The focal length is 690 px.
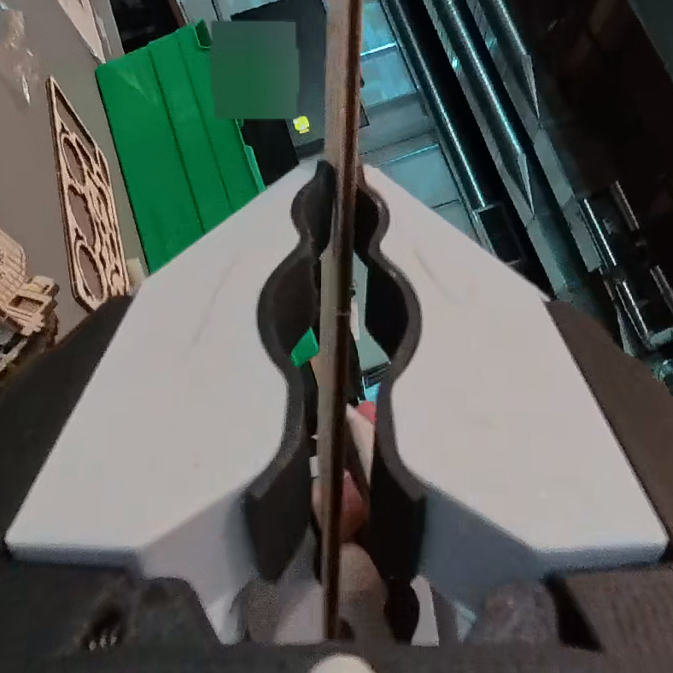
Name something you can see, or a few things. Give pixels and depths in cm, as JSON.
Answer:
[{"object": "wooden sheet", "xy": [348, 87], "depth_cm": 11.7}]

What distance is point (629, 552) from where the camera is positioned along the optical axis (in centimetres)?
6.7

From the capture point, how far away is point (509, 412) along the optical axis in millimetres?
80

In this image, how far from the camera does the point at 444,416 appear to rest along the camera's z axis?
0.080m

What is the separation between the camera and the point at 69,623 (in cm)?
6.4

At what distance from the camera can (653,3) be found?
2702mm

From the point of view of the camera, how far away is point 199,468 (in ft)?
0.246
